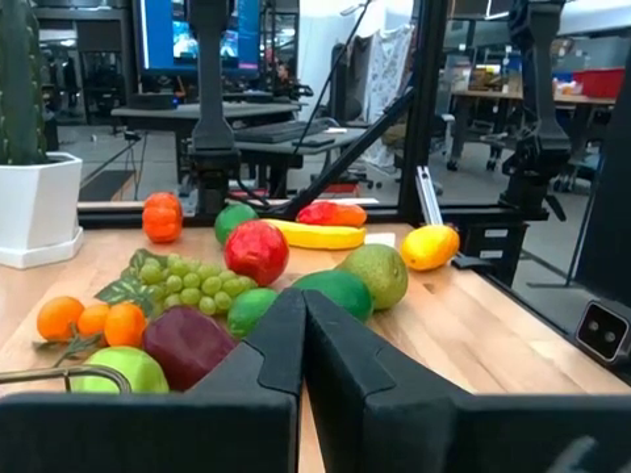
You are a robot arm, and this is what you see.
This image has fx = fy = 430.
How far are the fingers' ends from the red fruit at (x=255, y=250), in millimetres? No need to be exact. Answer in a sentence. The separation between the fingertips and the red fruit at (x=255, y=250) measures 392 mm.
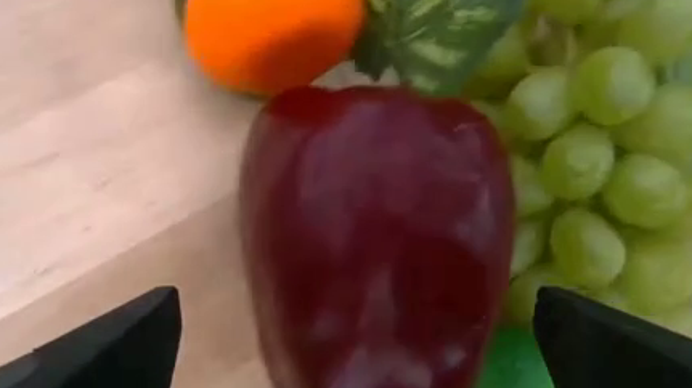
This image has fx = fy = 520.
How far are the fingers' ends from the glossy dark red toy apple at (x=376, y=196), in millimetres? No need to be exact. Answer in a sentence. The separation between the fingertips and the glossy dark red toy apple at (x=376, y=196) measures 26 mm.
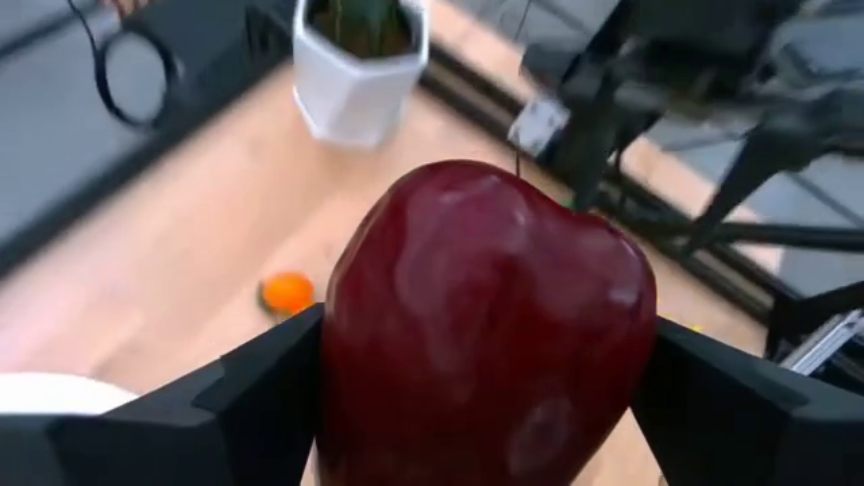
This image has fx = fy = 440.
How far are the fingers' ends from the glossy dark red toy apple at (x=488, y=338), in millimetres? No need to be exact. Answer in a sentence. The separation between the fingertips and the glossy dark red toy apple at (x=488, y=338) measures 39 mm.
